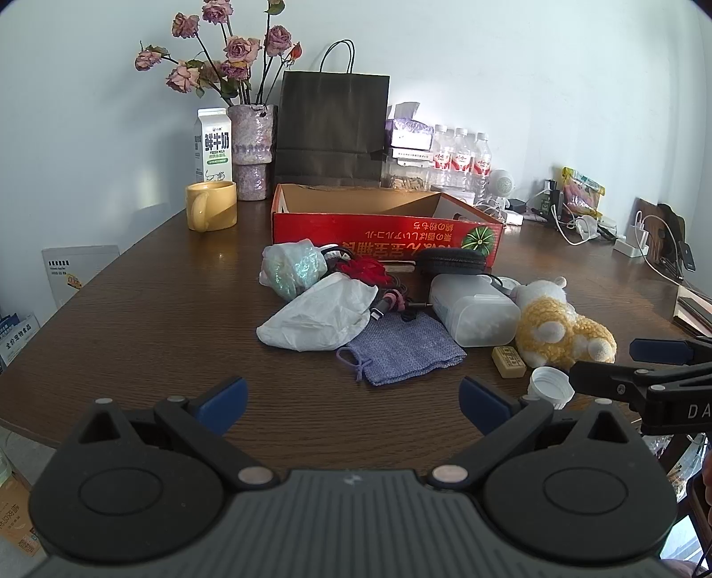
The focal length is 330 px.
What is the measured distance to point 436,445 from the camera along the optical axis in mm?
197

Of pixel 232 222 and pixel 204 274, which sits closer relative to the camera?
pixel 204 274

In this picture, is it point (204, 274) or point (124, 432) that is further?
point (204, 274)

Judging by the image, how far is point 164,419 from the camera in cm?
7.6

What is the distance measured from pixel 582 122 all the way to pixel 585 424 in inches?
46.68

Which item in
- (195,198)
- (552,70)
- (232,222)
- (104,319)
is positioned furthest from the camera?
(552,70)

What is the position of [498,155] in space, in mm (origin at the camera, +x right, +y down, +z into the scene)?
(427, -419, 854)

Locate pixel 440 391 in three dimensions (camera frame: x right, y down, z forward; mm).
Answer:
(66, 72, 242)

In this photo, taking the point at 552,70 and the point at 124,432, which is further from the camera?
the point at 552,70

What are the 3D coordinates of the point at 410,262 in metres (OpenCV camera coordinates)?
(0.079, -0.048, 0.463)

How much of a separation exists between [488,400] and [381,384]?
0.140 m

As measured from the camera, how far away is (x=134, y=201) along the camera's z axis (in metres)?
0.829

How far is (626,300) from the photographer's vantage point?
0.429 meters

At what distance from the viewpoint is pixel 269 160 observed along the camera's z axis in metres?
0.733

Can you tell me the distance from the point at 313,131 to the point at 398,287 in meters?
0.545

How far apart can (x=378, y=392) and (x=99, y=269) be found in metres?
1.139

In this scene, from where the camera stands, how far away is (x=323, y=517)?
0.047 m

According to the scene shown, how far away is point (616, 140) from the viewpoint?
2.716 feet

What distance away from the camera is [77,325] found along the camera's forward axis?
266 millimetres

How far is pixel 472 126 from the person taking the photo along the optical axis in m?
0.811

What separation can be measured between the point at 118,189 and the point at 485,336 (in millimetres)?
1064

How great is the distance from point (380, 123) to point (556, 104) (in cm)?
61.9

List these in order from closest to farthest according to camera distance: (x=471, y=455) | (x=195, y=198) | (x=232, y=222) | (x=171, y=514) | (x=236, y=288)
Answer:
(x=171, y=514) < (x=471, y=455) < (x=236, y=288) < (x=195, y=198) < (x=232, y=222)
